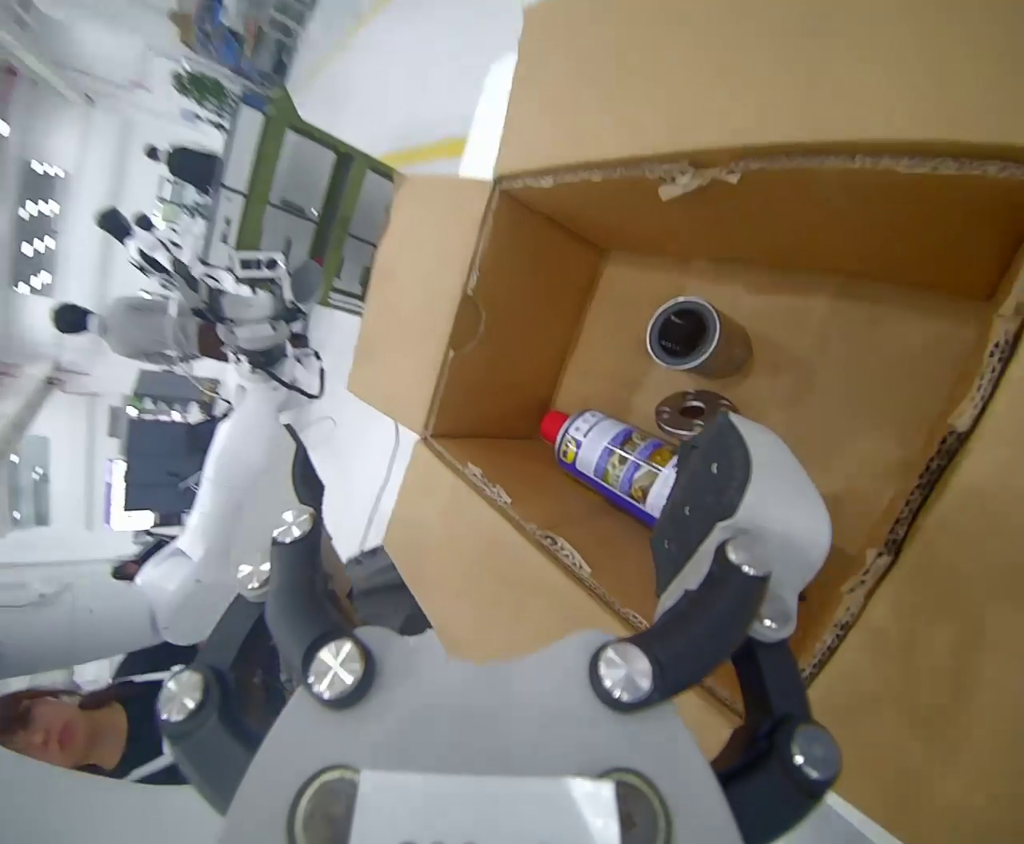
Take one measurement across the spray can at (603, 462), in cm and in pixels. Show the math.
Real size ≈ 6.2 cm
Edge pixels: (592, 487), (622, 421)
Apparent size = sqrt((622 - 592)^2 + (487 - 421)^2) = 72 px
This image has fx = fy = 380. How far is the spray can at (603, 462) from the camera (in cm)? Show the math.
Depth = focal length * real size / apparent size = 380 * 6.2 / 72 = 32.7 cm
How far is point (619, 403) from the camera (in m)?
0.376
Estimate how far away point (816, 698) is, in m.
0.133
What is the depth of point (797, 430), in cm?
26.5
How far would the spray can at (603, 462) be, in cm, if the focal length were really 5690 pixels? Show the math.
Depth = focal length * real size / apparent size = 5690 * 6.2 / 72 = 490.0 cm
